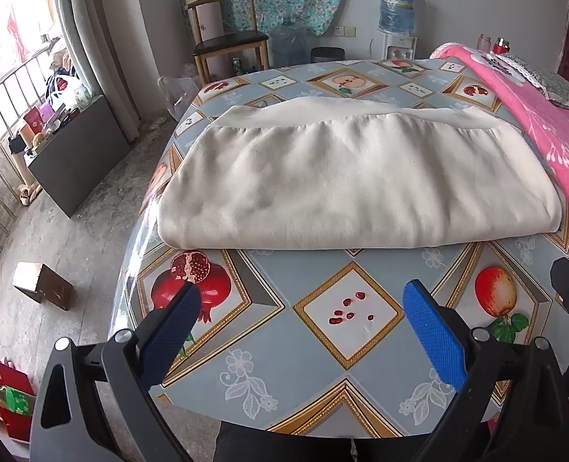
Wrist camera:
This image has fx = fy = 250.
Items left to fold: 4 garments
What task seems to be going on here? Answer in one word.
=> Folding
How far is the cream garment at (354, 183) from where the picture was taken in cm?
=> 23.2 cm
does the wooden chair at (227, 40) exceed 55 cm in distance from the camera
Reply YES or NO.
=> YES
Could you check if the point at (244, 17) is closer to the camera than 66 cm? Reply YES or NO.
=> NO
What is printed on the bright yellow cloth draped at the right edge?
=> That cloth is pink, not yellow.
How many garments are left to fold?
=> There are 4 garments left to fold.
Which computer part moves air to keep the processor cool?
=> The cooling fan
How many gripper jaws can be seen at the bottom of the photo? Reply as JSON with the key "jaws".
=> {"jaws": 2}
